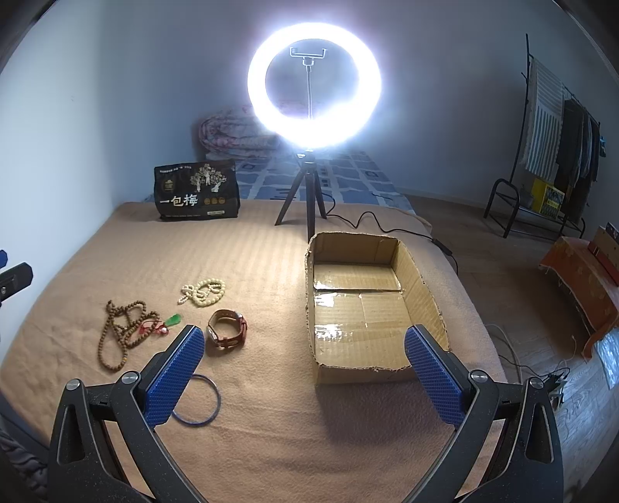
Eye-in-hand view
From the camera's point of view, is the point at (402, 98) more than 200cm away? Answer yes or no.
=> No.
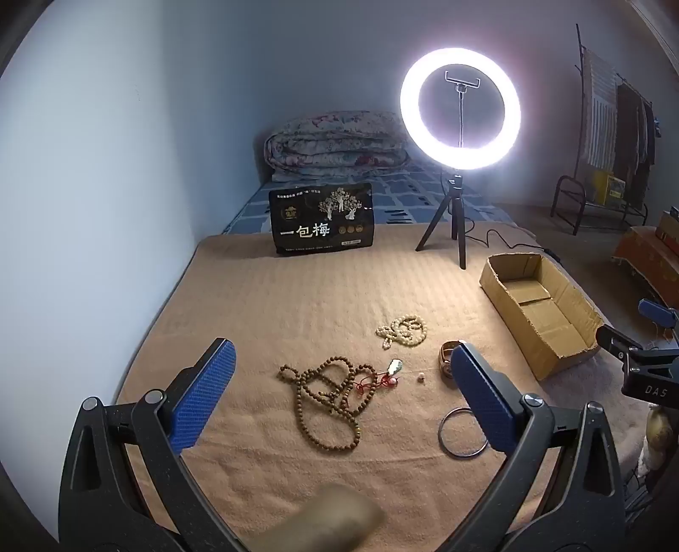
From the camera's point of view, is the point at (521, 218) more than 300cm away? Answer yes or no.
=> No.
